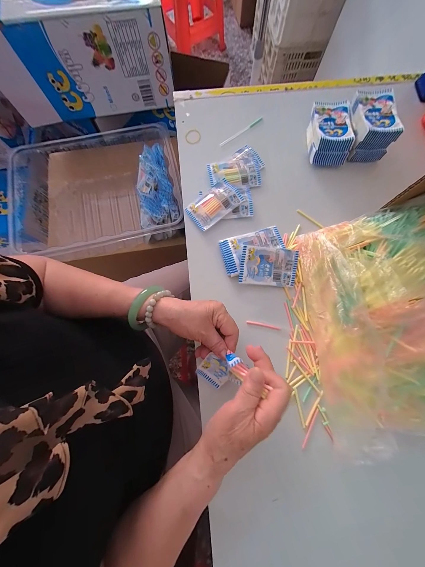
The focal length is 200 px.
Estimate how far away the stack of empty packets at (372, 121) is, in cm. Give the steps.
Opposite edges: (374, 89), (374, 161)
True size ≈ 14.6 cm
Apparent size = 161 - 89 = 72 px
Distance from the camera = focal length · true size / apparent size = 200 · 14.6 / 72 = 40.6 cm
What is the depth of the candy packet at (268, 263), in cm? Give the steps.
Opposite edges: (240, 266), (297, 266)
True size ≈ 10.2 cm
Apparent size = 297 - 240 = 57 px
Distance from the camera = focal length · true size / apparent size = 200 · 10.2 / 57 = 35.8 cm
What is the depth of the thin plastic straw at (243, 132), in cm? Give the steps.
Opposite edges: (219, 146), (262, 117)
True size ≈ 11.5 cm
Apparent size = √((262 - 219)² + (146 - 117)²) = 52 px
Distance from the camera = focal length · true size / apparent size = 200 · 11.5 / 52 = 44.2 cm
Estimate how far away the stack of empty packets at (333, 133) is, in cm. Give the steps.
Opposite edges: (330, 102), (330, 166)
True size ≈ 13.5 cm
Apparent size = 166 - 102 = 64 px
Distance from the camera = focal length · true size / apparent size = 200 · 13.5 / 64 = 42.2 cm
